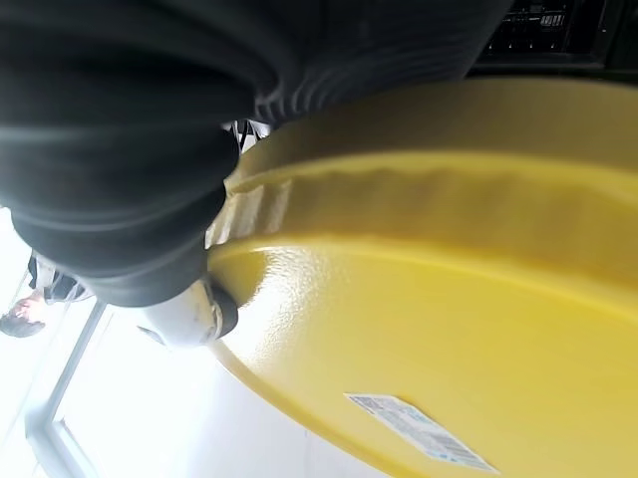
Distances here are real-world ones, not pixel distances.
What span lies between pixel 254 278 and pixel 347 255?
40 millimetres

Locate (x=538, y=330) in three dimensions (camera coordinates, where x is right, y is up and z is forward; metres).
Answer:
(0.051, -0.016, 0.069)

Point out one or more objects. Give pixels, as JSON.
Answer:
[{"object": "plate", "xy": [428, 328]}]

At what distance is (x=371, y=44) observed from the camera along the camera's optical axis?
0.227 feet

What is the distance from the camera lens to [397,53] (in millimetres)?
72

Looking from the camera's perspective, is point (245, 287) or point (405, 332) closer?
point (405, 332)

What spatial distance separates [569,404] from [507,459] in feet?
0.198

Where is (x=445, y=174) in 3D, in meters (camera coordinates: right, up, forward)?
(0.025, 0.014, 0.056)

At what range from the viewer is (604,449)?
0.094 meters

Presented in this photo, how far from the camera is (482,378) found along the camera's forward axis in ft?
0.293

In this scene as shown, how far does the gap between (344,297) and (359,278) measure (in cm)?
1.1

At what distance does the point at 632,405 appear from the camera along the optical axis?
0.241 feet

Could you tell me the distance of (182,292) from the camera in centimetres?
7.7

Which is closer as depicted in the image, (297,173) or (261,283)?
(297,173)

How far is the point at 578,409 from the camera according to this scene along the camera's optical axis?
0.085 metres

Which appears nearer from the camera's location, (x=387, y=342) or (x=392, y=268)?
(x=392, y=268)

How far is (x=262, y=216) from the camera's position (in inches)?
2.86

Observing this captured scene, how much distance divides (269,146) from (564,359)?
8.6 centimetres
